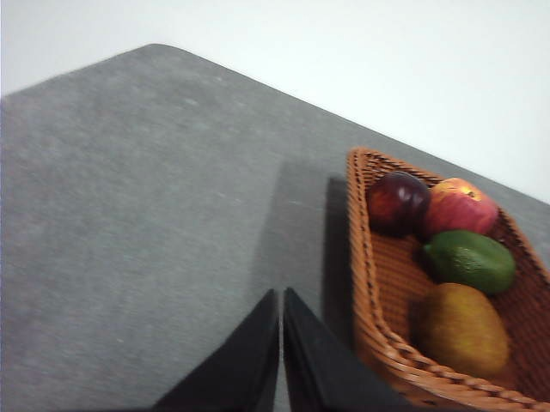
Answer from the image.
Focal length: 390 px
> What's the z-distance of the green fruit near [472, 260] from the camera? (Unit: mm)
340 mm
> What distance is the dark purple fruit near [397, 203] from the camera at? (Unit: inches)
14.5 in
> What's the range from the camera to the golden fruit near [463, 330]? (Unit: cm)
25.6 cm
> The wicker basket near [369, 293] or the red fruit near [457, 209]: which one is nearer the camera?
the wicker basket
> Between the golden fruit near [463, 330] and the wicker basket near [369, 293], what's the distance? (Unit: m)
0.073 m
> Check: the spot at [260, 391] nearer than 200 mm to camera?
yes
